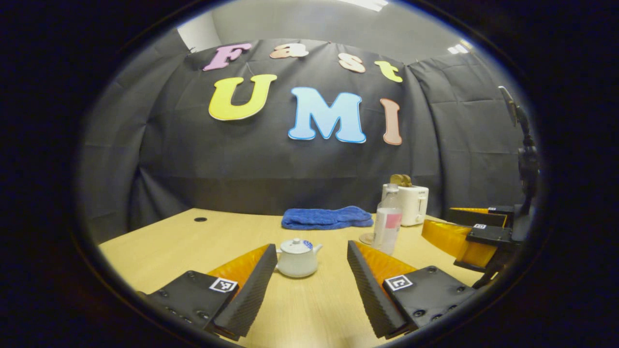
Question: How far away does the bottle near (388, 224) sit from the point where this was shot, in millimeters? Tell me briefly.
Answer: Approximately 296 millimeters.

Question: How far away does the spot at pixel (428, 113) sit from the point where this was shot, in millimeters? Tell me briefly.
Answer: Approximately 678 millimeters.

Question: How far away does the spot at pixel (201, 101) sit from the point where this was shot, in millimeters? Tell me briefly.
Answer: Approximately 575 millimeters.

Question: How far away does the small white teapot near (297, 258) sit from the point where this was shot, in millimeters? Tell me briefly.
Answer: Approximately 247 millimeters.

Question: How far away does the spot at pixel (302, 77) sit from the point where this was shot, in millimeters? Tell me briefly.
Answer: Approximately 653 millimeters.

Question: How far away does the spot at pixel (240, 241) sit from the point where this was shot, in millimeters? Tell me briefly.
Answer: Approximately 373 millimeters.

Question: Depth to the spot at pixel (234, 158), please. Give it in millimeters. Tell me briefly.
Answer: It's roughly 635 millimeters from the lens.

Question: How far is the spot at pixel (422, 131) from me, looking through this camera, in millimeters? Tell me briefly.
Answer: That's 724 millimeters.

